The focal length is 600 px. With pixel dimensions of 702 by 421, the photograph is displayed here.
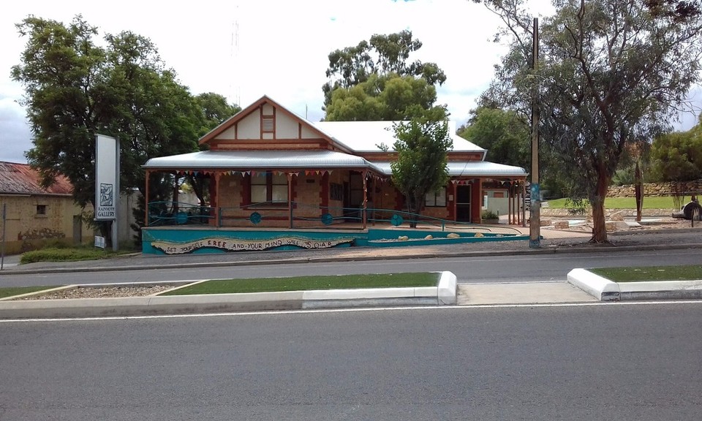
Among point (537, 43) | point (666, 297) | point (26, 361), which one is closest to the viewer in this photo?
point (26, 361)

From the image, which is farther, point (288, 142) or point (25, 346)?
point (288, 142)

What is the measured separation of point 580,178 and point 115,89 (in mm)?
19825

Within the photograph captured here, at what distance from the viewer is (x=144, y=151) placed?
2931 centimetres

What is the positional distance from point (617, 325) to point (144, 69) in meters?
26.4

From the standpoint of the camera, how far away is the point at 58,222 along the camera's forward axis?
117ft

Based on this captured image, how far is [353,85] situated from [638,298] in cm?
5389

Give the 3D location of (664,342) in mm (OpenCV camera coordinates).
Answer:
(3634, 1531, 6934)

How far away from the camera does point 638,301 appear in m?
9.15

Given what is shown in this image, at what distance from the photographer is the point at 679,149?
38750 mm

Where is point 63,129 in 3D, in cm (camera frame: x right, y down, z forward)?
(-1271, -360, 2641)

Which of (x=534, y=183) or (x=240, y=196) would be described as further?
(x=240, y=196)

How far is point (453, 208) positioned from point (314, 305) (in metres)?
20.0

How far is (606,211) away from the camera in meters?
36.7

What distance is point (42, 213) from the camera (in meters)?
34.7

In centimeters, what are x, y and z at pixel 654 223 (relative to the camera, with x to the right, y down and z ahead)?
(1431, 60, 2822)

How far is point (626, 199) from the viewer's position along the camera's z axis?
143ft

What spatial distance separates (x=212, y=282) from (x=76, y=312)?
9.77ft

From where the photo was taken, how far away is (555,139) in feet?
60.2

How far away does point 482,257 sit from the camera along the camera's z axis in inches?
720

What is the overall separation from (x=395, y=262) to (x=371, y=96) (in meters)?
36.7

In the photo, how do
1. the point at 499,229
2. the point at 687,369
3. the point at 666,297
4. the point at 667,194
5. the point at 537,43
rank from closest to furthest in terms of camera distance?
the point at 687,369 < the point at 666,297 < the point at 537,43 < the point at 499,229 < the point at 667,194

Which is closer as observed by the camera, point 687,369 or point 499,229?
point 687,369
